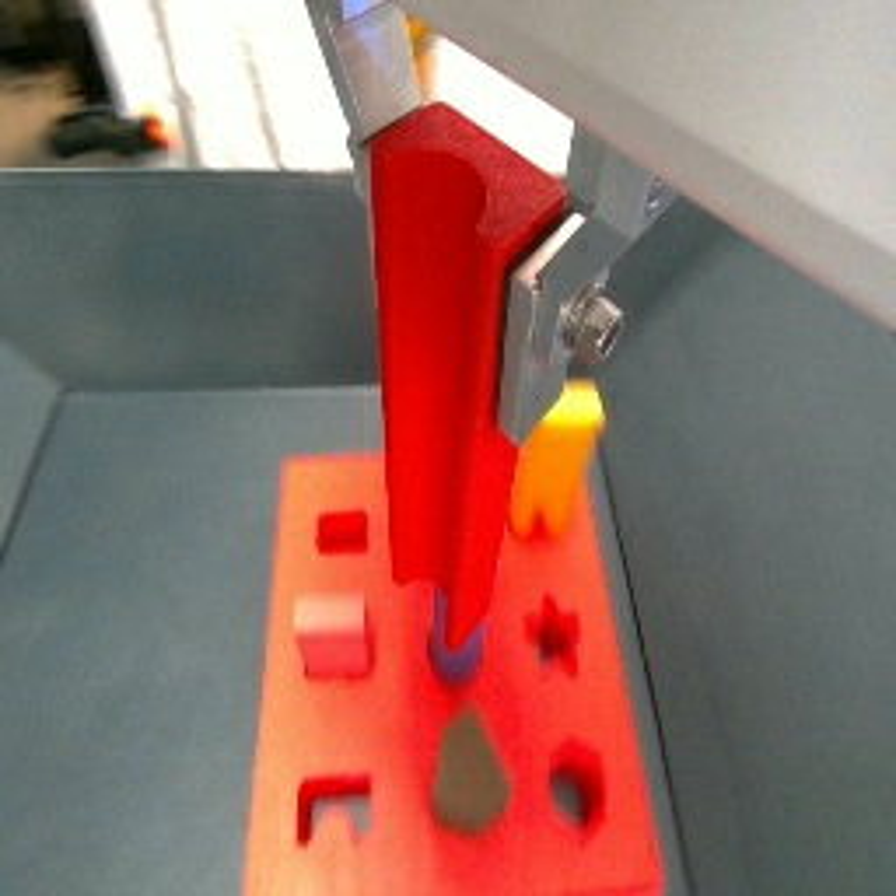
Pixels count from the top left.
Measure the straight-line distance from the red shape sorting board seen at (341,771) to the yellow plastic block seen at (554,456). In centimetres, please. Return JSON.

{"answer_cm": 19.2}

